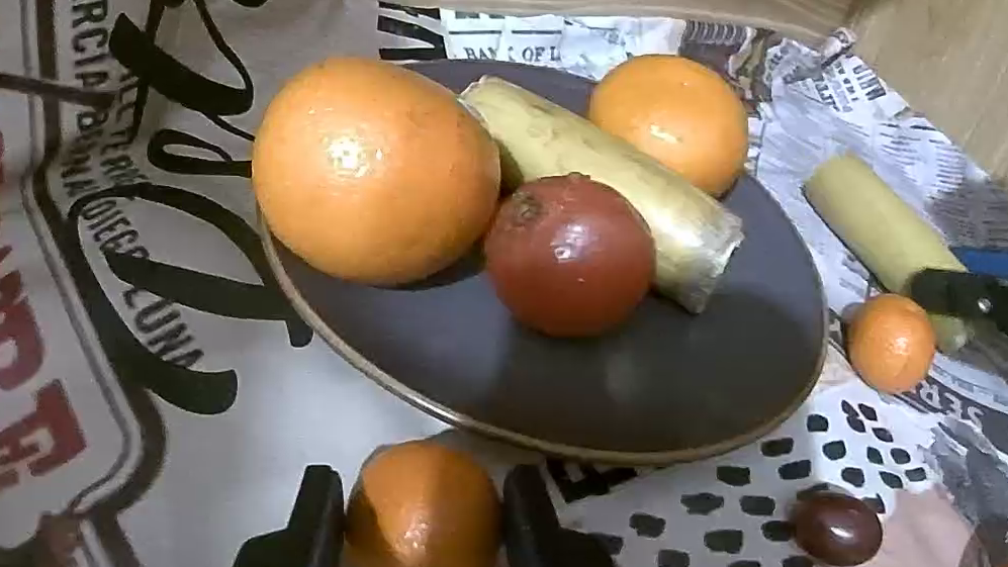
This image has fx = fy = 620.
- Toward the smaller orange @ (888, 338): must the dark round plate @ (674, 383) shift left or right in the frame?
- Right
- To get the dark round plate @ (674, 383) to the dark red fruit @ (567, 247), which way does it have to go in the frame: down or up?
- Up
- quick one: does the smaller orange @ (888, 338) move right or left to get to the dark red fruit @ (567, 247)?
- Left
- Vertically in the frame, which direction is the dark red fruit @ (567, 247) from the smaller orange @ (888, 338): down or up?
- Up
- With the gripper fingers opening to 3 centimetres, is the dark red fruit @ (567, 247) too wide to fit between them?
- Yes
